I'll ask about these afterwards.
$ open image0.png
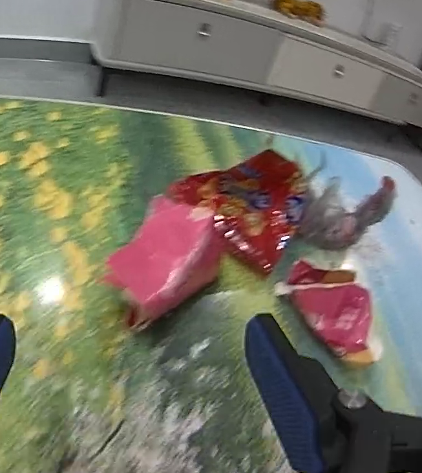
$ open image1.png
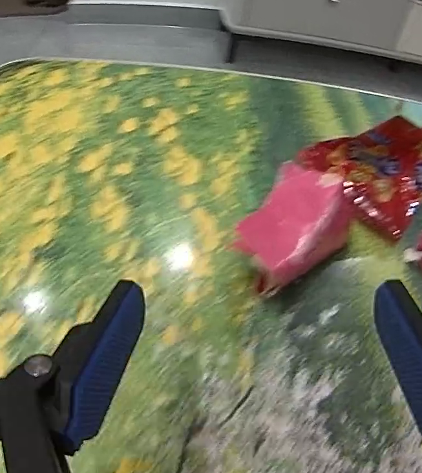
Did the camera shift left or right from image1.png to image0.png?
right
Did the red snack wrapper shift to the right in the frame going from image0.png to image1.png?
yes
